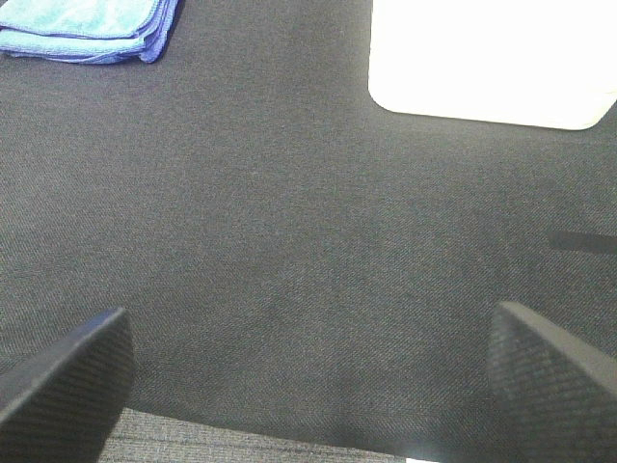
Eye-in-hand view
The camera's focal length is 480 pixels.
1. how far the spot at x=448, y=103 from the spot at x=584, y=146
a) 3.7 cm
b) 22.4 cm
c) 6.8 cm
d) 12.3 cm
d)
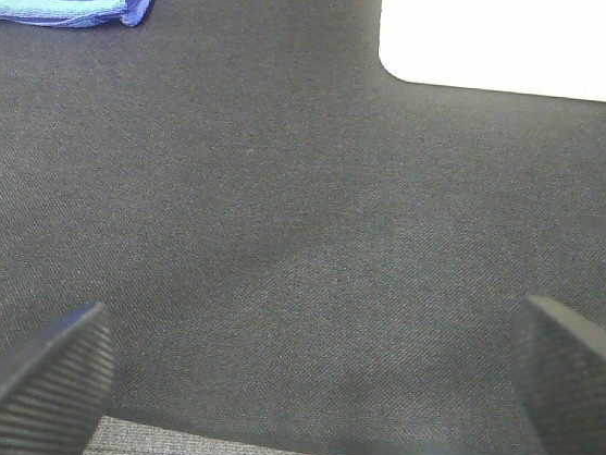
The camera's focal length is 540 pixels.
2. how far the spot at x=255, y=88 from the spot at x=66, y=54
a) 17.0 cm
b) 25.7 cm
a)
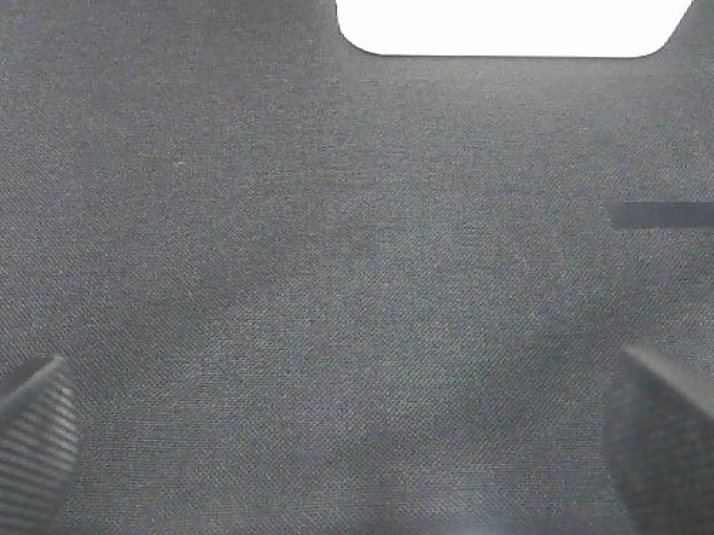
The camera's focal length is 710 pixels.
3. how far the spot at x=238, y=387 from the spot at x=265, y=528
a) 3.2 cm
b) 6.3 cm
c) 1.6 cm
b)
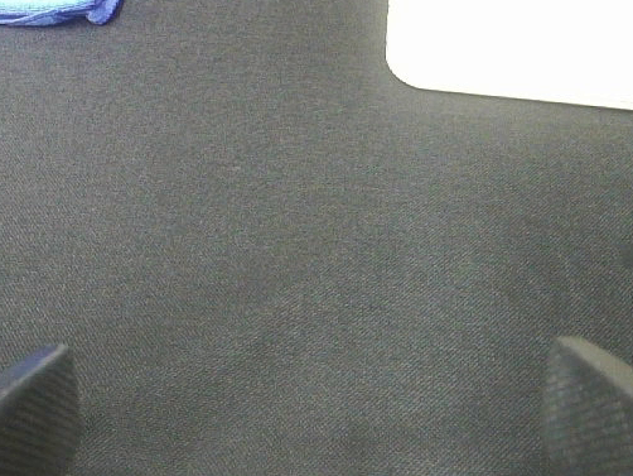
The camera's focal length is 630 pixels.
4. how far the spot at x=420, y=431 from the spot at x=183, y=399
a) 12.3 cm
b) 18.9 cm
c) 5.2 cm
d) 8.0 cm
a)
